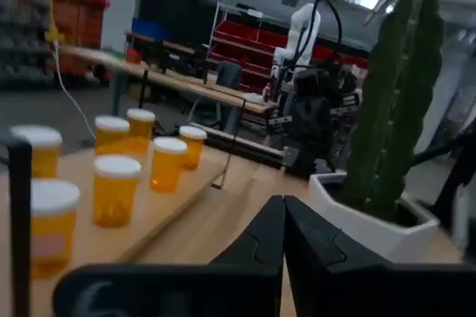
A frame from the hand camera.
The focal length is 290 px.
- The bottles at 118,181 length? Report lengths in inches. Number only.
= 3.0
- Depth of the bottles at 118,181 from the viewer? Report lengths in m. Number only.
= 0.282
